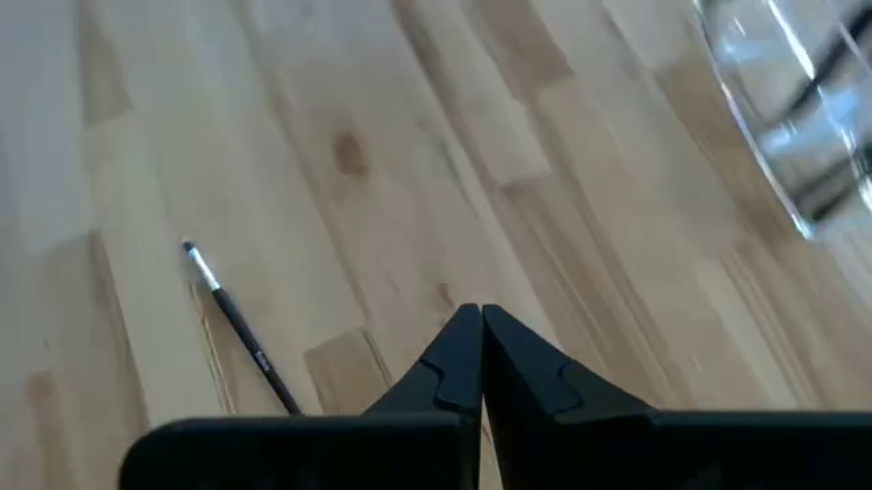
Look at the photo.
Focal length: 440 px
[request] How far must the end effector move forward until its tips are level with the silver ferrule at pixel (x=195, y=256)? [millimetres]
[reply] 142 millimetres
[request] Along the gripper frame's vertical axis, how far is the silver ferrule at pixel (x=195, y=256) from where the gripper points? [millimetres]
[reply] 41 millimetres down
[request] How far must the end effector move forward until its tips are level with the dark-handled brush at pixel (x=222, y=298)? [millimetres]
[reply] 128 millimetres
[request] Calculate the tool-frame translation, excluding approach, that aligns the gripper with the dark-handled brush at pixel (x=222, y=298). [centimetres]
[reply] 13.7 centimetres left, then 6.1 centimetres down
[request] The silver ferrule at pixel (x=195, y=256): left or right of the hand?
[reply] left
